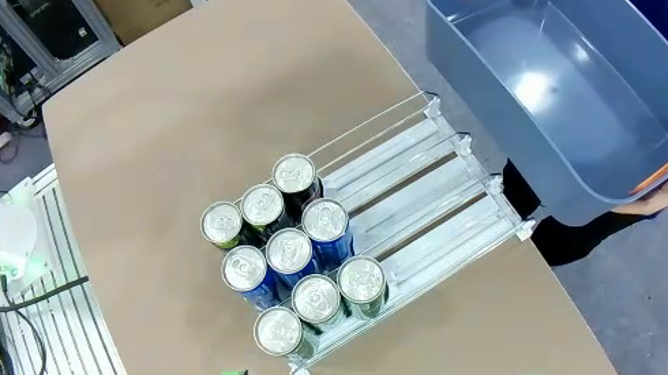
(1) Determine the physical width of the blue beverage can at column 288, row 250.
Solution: Roughly 5.1 cm
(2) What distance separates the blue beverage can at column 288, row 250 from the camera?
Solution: Roughly 53.1 cm
